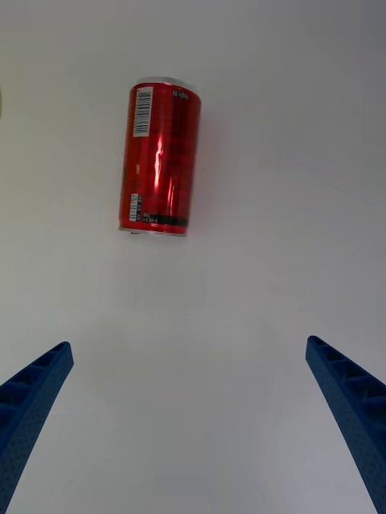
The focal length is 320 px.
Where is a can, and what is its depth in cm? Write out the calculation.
Location: (162, 157)
Endpoints: (125, 152), (195, 158)
Span in pixels = sqrt((195 - 125)^2 + (158 - 152)^2) = 70 px
Actual span: about 5.0 cm
Distance = focal length * actual span / span in pixels = 320 * 5.0 / 70 = 22.9 cm
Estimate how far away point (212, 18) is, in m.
0.24
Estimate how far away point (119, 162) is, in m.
0.27
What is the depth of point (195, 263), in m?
0.26
